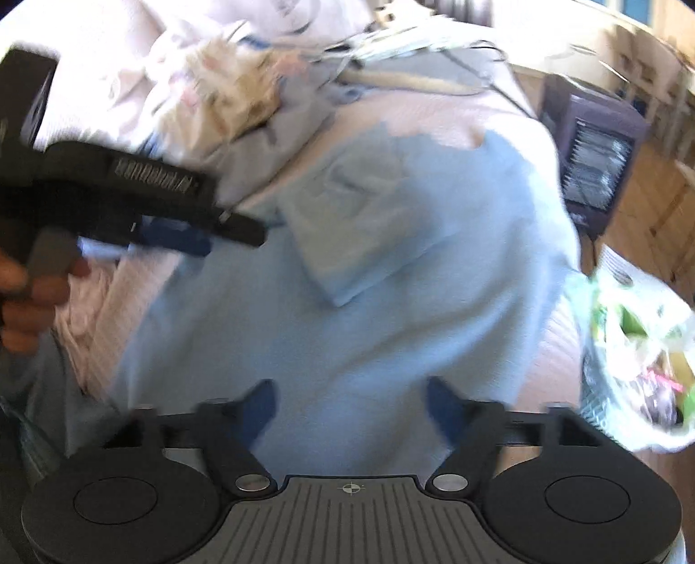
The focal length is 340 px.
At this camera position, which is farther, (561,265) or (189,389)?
(561,265)

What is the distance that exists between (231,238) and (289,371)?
8.8cm

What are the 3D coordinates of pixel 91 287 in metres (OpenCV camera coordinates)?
(-0.275, 0.000, 0.285)

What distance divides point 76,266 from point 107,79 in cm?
36.6

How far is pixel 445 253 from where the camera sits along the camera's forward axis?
0.785ft

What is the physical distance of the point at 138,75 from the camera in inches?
14.34

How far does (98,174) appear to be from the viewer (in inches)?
3.71

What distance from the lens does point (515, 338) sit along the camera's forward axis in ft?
0.609

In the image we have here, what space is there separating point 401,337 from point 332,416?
6.4cm

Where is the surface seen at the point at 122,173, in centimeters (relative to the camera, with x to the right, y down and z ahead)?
(-8.4, -4.2, 10.1)

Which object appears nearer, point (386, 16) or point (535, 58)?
point (386, 16)

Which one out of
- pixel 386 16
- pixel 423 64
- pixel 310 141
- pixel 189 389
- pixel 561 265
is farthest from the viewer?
pixel 386 16

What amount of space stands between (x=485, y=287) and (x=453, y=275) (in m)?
0.024

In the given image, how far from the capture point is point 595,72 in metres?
2.075

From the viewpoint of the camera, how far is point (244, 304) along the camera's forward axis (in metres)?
0.237

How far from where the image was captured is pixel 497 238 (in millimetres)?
244

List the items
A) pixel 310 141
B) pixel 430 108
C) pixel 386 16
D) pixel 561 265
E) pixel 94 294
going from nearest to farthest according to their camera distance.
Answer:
pixel 561 265 < pixel 94 294 < pixel 310 141 < pixel 430 108 < pixel 386 16

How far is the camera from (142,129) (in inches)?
14.53

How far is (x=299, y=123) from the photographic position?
337 mm

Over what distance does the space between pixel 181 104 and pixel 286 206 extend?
0.610 feet

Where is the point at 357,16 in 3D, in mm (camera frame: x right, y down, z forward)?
(38, -1159, 1123)

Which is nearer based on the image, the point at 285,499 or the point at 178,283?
the point at 285,499

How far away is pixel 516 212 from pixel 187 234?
259mm
